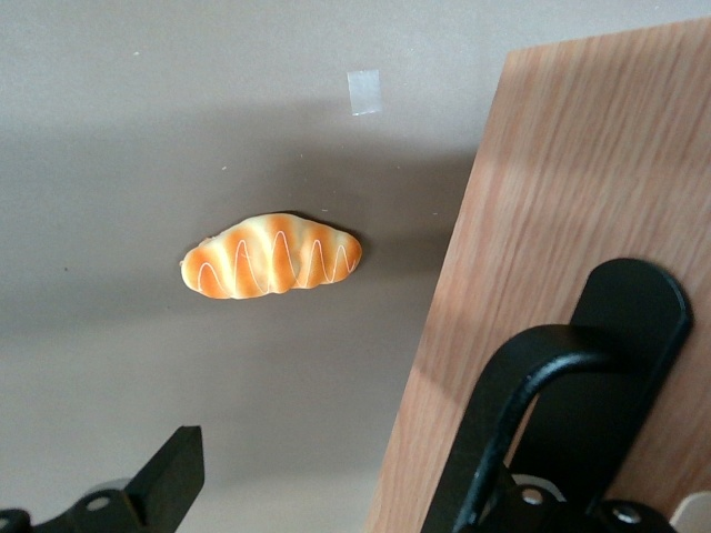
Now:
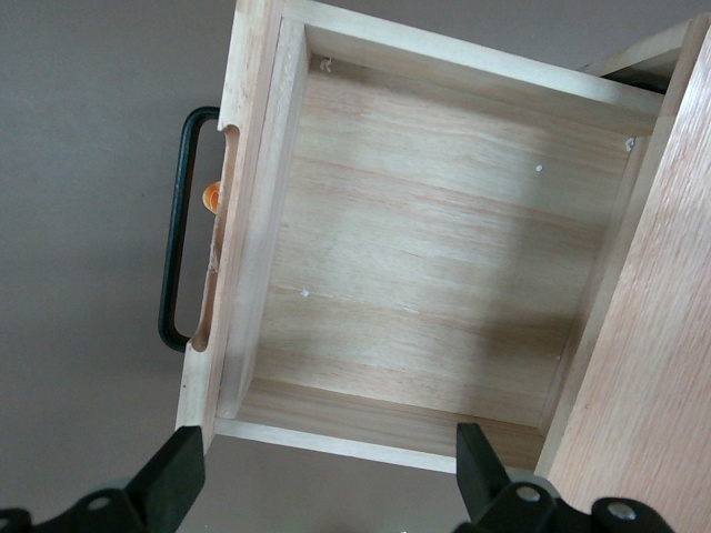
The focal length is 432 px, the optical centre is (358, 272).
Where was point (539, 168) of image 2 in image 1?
out of view
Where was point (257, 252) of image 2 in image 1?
out of view
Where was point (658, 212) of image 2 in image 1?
out of view
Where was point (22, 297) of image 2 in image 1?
out of view
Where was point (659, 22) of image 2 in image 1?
out of view
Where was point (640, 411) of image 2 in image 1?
out of view
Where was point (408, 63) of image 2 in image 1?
out of view
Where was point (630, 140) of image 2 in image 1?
out of view
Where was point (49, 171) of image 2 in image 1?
out of view
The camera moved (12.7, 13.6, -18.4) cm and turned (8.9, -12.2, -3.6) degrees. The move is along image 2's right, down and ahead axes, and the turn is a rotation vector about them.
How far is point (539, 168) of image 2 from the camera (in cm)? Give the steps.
Same point in image 1: out of view, so can't triangulate
Estimated depth ≈ 33.7 cm
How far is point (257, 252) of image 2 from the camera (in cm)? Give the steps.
Same point in image 1: out of view, so can't triangulate
Estimated depth ≈ 27.8 cm
